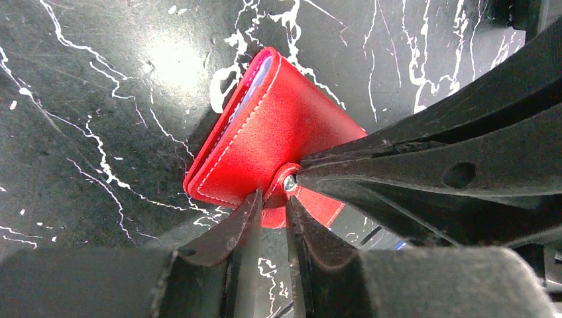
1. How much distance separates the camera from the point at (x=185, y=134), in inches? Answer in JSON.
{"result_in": 4.9}
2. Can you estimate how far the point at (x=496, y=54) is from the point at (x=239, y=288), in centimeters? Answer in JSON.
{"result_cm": 32.4}
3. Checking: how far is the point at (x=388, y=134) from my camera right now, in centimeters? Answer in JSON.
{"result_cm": 11.2}
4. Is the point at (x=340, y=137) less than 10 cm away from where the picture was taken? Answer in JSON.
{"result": false}
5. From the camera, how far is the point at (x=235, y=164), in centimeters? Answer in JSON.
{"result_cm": 13.0}
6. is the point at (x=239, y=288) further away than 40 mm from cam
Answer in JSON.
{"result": true}
